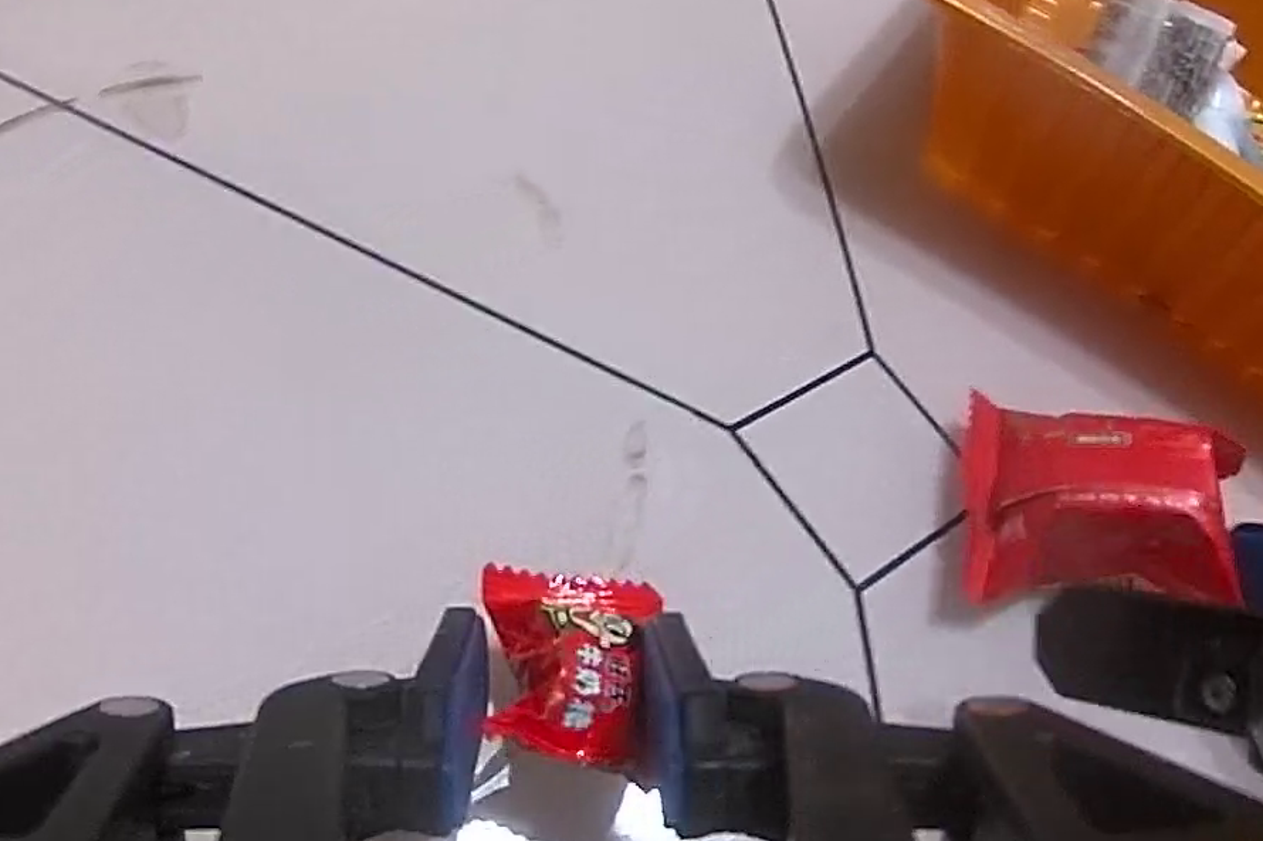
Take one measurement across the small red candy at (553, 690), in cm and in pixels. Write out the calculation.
Physical size ~ 2.8 cm
Edge pixels: (542, 755), (575, 575)
Apparent size = sqrt((575 - 542)**2 + (755 - 575)**2) = 183 px
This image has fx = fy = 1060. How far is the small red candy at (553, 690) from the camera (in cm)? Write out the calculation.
Depth = focal length * physical size / apparent size = 1060 * 2.8 / 183 = 16.2 cm
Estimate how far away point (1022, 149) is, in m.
0.257
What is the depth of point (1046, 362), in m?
0.253
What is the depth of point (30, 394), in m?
0.211
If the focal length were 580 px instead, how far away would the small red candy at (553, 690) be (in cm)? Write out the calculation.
Depth = focal length * physical size / apparent size = 580 * 2.8 / 183 = 8.9 cm
